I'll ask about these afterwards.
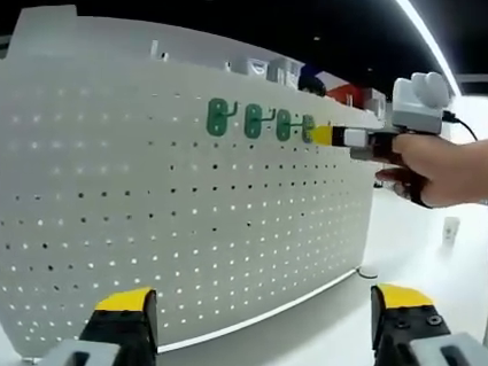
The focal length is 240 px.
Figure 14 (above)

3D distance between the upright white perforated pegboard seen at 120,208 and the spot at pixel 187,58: 115.2 inches
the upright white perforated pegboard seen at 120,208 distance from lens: 9.1 inches
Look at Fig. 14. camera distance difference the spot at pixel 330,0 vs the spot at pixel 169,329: 71.3 inches
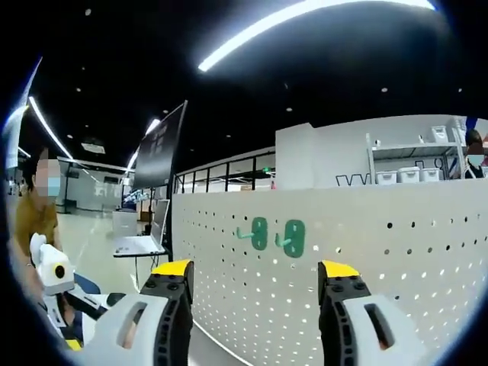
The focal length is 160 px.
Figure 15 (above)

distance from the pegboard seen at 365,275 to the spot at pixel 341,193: 3.6 inches
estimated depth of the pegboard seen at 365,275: 4.5 inches
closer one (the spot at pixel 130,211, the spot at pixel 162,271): the spot at pixel 162,271
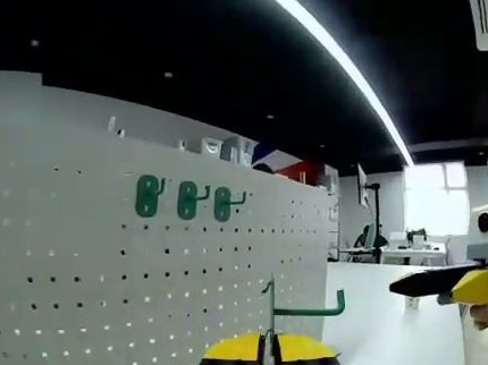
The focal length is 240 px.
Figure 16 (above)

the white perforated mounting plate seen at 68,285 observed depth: 6.6 inches
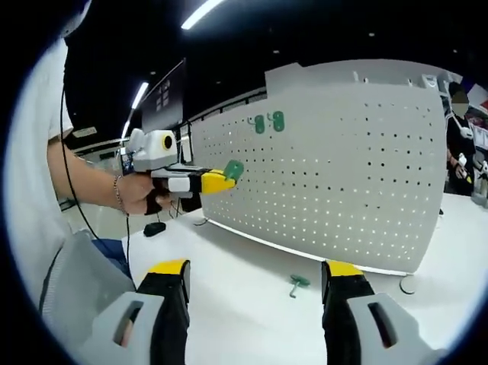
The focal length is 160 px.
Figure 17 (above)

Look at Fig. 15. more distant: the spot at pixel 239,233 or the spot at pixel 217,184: the spot at pixel 217,184
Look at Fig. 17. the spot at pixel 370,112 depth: 7.8 inches
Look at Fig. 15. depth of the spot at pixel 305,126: 107.1 inches
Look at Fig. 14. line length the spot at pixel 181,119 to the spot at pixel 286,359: 13.4 inches
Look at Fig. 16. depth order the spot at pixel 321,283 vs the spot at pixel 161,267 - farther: the spot at pixel 321,283
